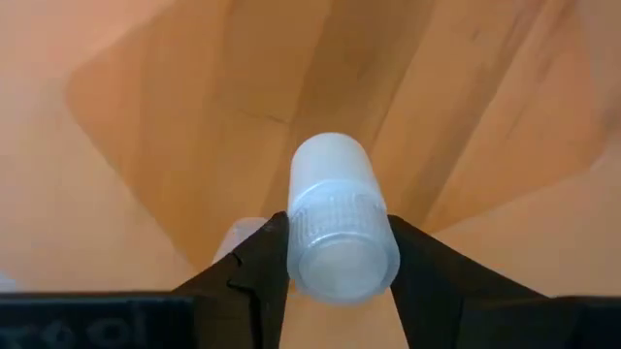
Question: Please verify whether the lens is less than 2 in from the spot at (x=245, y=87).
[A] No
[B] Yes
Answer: A

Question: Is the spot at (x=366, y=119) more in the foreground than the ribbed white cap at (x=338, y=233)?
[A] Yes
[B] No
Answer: B

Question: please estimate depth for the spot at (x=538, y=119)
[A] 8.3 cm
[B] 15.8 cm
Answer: B

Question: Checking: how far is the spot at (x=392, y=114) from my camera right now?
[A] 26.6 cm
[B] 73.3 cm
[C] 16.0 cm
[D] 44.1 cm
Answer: C

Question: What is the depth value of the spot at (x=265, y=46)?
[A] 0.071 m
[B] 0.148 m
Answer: B

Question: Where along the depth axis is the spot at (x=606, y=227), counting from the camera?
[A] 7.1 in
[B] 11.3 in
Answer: A

